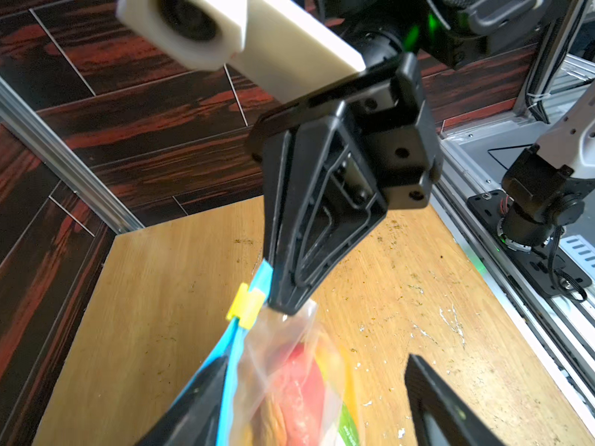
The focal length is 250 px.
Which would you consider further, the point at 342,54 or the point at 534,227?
the point at 534,227

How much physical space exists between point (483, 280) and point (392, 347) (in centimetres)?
17.8

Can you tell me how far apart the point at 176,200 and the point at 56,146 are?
21.2 centimetres

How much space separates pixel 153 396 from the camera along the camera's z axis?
369 millimetres

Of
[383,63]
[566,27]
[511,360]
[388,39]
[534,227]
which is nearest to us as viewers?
[383,63]

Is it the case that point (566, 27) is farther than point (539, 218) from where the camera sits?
Yes

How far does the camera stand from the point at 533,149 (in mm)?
308

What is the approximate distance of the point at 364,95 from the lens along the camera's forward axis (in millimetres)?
109

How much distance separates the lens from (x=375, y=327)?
1.186 ft

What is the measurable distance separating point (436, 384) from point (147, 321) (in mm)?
492

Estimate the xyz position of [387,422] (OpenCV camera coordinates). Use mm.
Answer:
(110, 226, 293)

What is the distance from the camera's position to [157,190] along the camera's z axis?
0.58 m

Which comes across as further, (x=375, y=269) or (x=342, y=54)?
(x=375, y=269)

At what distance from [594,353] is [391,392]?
253 millimetres

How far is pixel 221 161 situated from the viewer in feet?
1.81

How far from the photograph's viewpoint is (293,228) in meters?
0.11

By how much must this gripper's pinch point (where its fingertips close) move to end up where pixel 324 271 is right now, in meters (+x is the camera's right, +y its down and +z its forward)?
(0.008, -0.029, 0.030)

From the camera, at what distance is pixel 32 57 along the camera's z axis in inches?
15.81

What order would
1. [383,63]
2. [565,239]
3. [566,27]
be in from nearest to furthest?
[383,63] < [565,239] < [566,27]

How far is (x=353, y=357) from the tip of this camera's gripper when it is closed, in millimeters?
288

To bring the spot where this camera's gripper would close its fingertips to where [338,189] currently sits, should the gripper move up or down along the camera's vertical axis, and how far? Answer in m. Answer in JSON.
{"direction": "up", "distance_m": 0.067}

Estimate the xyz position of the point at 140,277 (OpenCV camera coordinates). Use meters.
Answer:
(-0.307, 0.101, 0.511)

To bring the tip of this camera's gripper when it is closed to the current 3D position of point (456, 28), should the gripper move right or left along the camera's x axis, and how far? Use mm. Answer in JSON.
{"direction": "right", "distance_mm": 83}

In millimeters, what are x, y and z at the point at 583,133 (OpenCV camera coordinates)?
(316, -93, 256)

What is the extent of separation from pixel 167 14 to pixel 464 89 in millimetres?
647

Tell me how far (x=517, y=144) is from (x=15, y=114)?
940 mm

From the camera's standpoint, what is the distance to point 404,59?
0.330 ft
